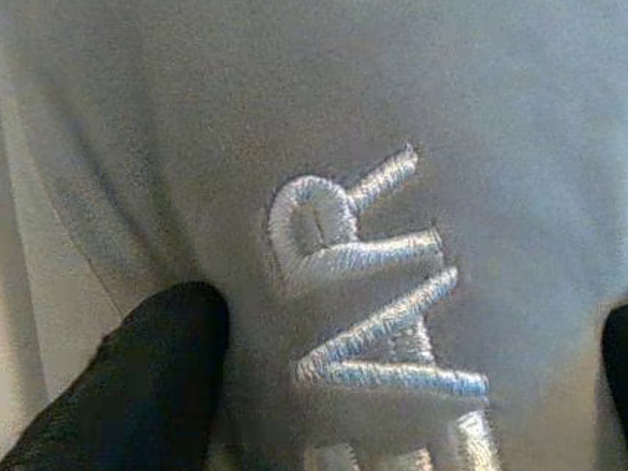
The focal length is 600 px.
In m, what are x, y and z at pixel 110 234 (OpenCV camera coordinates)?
(-0.035, 0.000, 0.107)

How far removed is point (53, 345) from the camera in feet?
0.398

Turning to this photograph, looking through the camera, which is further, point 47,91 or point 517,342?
point 47,91

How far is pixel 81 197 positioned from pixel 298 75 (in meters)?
0.046

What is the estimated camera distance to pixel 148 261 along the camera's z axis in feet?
0.342

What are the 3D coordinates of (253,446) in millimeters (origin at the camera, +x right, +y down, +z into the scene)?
(-9, 31, 85)

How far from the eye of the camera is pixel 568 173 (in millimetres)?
90

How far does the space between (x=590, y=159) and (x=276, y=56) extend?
0.052 meters

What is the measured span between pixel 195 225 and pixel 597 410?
0.068m

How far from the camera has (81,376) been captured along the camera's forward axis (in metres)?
0.075

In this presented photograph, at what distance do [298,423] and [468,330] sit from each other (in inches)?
1.03

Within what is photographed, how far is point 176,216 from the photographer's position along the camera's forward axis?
3.94 inches

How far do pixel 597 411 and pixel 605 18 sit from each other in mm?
65

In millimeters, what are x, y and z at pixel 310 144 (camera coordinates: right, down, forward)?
(0, -13, 89)

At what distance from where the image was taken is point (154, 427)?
0.069 metres

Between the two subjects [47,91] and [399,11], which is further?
[47,91]

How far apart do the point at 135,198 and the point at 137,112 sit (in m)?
0.014

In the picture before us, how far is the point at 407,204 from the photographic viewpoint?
8.5 centimetres

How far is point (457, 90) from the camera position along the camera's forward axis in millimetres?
90

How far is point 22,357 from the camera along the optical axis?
0.458 feet

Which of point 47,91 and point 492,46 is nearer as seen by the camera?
point 492,46
